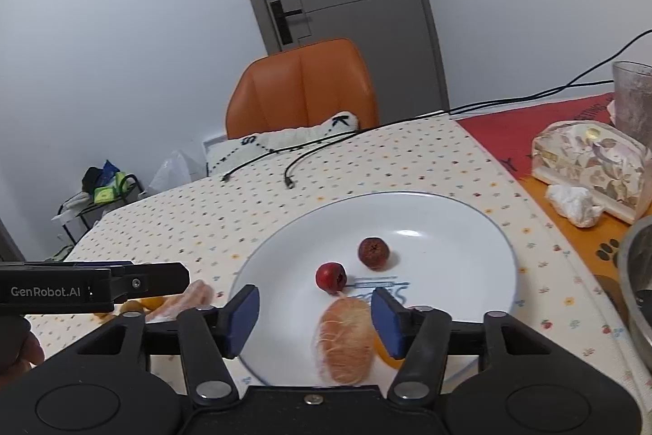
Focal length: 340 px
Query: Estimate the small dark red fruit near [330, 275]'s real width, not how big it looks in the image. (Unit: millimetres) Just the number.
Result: 24
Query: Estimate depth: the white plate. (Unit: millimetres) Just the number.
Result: 245
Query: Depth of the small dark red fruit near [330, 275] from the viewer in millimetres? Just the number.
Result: 258
